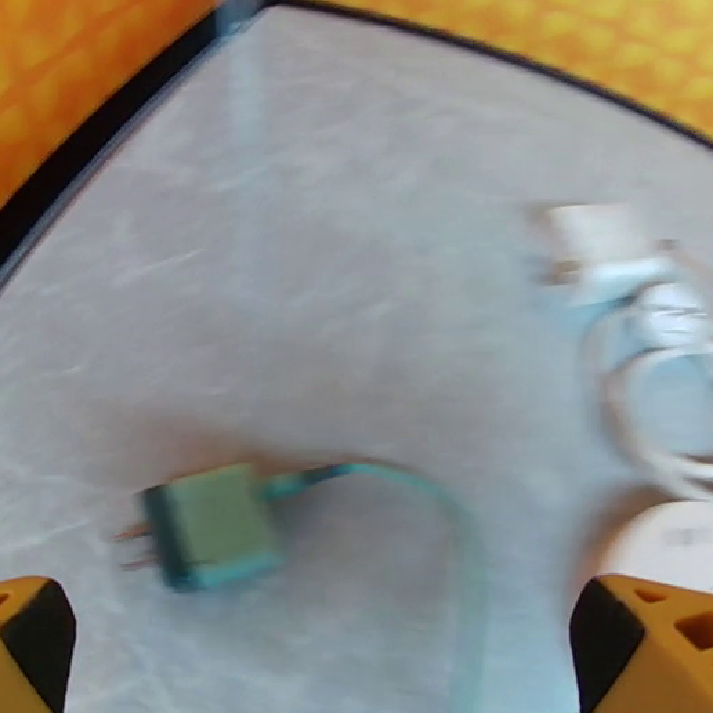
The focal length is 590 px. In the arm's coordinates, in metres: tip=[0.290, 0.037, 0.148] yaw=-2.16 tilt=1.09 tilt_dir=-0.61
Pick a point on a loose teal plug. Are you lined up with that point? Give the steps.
Loose teal plug: pixel (203, 525)
Spot straight below the gripper: (294, 643)
Gap right in the picture ≈ -0.035 m
Gap up in the picture ≈ 0.042 m
Picture right, in the arm's axes = (cos(yaw), sin(yaw)) = (cos(-2.16), sin(-2.16)) = (-0.556, -0.831)
Picture up, in the arm's axes = (-sin(yaw), cos(yaw)) = (0.831, -0.556)
Move = gap right × picture right + gap up × picture up = -0.035 × (-0.556, -0.831) + 0.042 × (0.831, -0.556) = (0.054, 0.006) m
Goal = tip + move = (0.290, 0.037) + (0.054, 0.006) = (0.344, 0.043) m
Length of the move = √(0.054² + 0.006²) = 0.054 m
Lined up (within 0.02 m)? 0.054 ≥ 0.02, so no
